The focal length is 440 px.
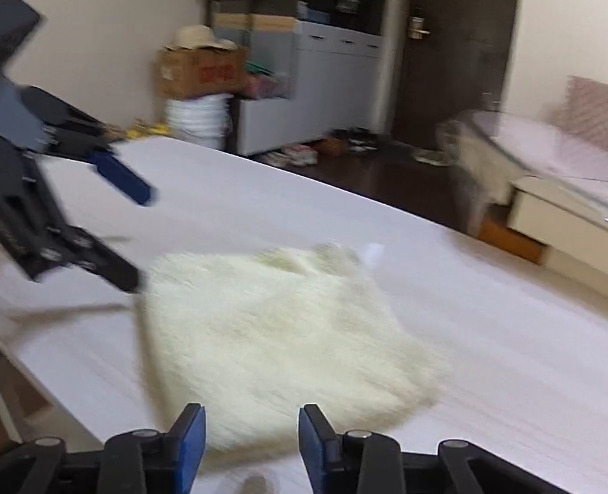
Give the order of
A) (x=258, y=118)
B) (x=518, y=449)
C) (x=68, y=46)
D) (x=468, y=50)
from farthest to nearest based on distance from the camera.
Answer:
(x=468, y=50) → (x=258, y=118) → (x=68, y=46) → (x=518, y=449)

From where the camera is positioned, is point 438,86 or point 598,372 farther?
point 438,86

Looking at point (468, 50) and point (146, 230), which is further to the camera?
point (468, 50)

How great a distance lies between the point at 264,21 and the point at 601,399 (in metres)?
2.609

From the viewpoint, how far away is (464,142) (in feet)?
1.647

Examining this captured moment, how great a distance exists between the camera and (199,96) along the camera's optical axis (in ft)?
6.635

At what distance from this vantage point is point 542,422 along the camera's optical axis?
211 millimetres

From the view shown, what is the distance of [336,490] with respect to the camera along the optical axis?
0.309 feet

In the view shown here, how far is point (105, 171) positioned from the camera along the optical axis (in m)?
0.302

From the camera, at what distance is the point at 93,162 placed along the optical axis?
29.5 cm

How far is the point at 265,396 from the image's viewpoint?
0.183 meters

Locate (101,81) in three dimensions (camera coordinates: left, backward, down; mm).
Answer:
(904, -1801, -808)

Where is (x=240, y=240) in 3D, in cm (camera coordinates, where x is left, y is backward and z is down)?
(5.1, -35.5, -0.5)

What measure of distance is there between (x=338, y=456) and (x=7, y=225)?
7.21 inches

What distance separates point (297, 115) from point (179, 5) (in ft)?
3.203

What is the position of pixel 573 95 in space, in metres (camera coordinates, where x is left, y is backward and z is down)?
(-1.014, -1.360, -0.600)

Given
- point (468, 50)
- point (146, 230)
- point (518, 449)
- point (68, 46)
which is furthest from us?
point (468, 50)

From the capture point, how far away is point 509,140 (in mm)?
491

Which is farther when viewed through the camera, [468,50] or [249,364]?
[468,50]

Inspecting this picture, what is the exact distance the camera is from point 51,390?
0.600 ft

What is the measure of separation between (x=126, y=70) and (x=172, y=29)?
0.355 meters

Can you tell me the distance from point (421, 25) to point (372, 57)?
53.4cm

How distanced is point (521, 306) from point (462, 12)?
3328 mm
